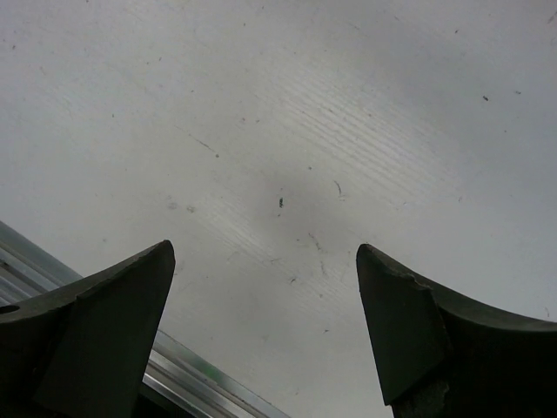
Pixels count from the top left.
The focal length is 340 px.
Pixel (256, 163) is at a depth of 27 cm.
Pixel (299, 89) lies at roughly 25 cm from the camera.
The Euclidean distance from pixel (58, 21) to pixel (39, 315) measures 28 cm.
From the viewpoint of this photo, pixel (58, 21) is 26 cm away.
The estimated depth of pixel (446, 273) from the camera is 26 cm.
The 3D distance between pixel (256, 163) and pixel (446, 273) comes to 17 cm.
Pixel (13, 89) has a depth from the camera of 27 cm.
